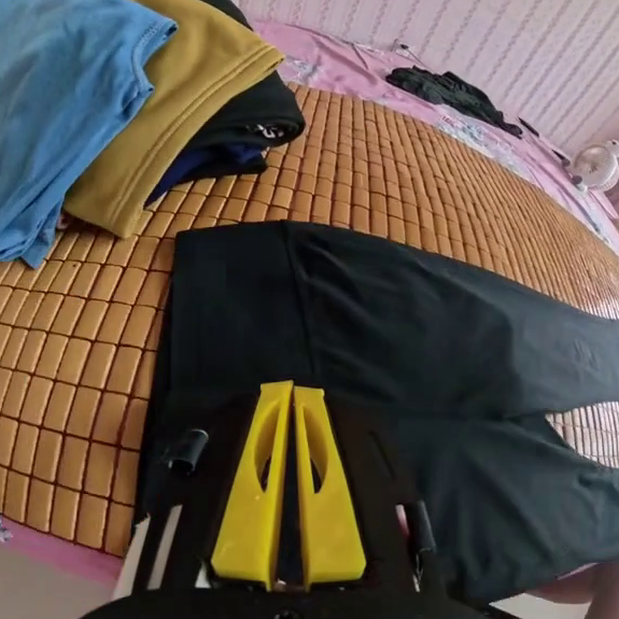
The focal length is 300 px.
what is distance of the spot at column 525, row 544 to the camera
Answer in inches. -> It's about 9 in away.
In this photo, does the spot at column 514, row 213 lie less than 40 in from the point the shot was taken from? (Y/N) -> Y
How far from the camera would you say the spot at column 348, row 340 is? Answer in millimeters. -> Estimated at 299 mm.
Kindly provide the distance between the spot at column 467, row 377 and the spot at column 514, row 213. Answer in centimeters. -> 54 cm
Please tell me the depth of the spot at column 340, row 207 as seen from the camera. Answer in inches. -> 17 in.
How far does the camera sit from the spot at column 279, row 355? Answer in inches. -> 11 in or so.
